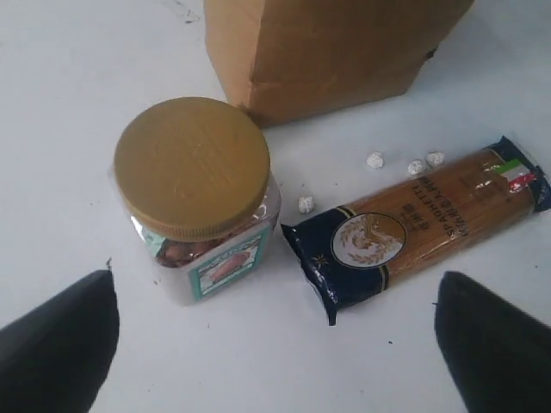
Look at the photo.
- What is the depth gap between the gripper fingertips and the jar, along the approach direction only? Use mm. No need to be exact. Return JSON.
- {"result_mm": 131}
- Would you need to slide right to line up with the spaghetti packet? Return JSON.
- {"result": true}
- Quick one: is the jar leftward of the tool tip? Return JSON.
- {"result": true}
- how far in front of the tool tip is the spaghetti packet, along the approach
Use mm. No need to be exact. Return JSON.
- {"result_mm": 264}
